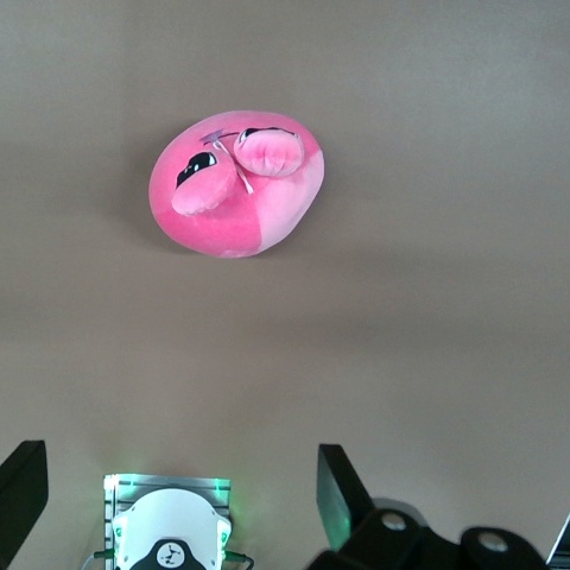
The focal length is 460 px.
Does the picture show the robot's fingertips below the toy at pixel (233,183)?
Yes.
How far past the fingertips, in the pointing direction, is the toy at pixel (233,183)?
It's 21.7 centimeters.
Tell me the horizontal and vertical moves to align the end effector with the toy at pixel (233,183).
Slide 2.5 centimeters to the right and 11.8 centimeters up.
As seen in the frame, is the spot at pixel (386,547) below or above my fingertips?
In the frame, the spot at pixel (386,547) is below the fingertips.
